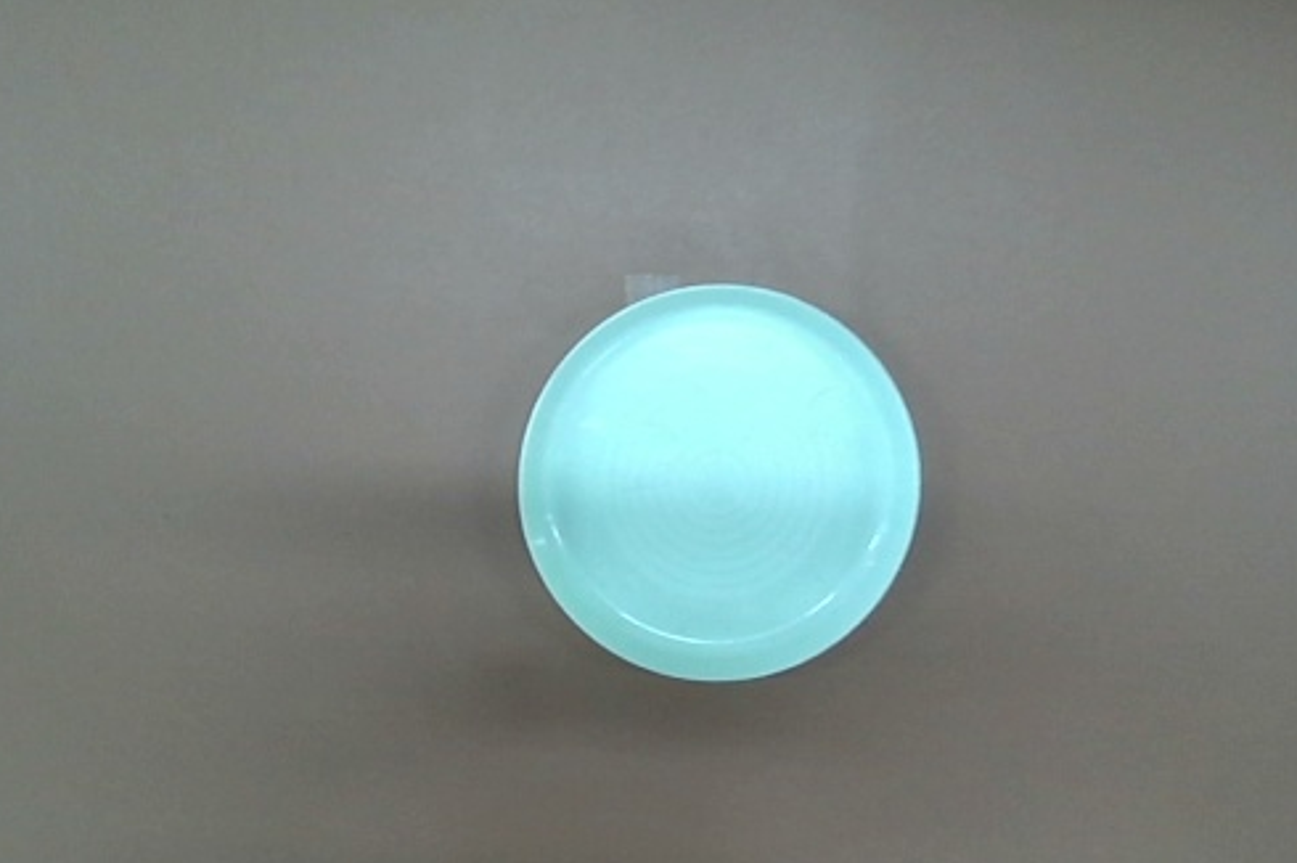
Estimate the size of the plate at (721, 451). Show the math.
Real span ≈ 18.6 cm
Edge pixels: (520, 483), (919, 483)
Span in the image = 919 − 520 = 399 px
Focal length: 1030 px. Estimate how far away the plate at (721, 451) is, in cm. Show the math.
Distance from the camera = focal length × real span / span in the image = 1030 × 18.6 / 399 = 48.0 cm
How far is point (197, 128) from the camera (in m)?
0.453
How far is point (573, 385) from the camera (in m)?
0.474
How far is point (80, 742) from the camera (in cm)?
50.5
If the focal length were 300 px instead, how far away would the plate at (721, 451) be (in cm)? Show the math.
Distance from the camera = focal length × real span / span in the image = 300 × 18.6 / 399 = 14.0 cm
